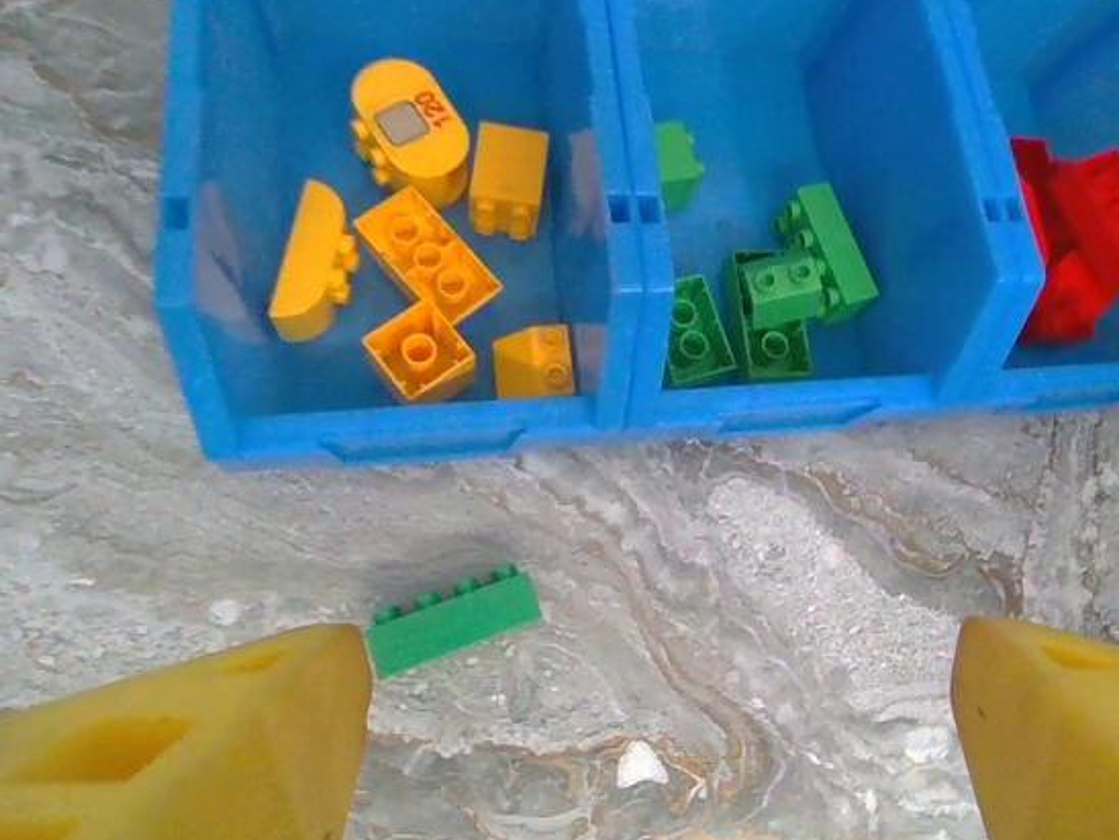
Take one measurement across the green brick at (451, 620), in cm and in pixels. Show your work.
Real span ~ 2.1 cm
Edges: (442, 595), (462, 649)
Span in pixels = sqrt((462 - 442)**2 + (649 - 595)**2) = 58 px
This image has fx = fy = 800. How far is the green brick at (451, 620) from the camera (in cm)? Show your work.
Depth = focal length * real span / span in pixels = 800 * 2.1 / 58 = 29.0 cm
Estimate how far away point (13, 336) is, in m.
0.329
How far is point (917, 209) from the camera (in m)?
0.357
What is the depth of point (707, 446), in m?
0.382
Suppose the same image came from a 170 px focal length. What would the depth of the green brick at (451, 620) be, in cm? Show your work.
Depth = focal length * real span / span in pixels = 170 * 2.1 / 58 = 6.2 cm
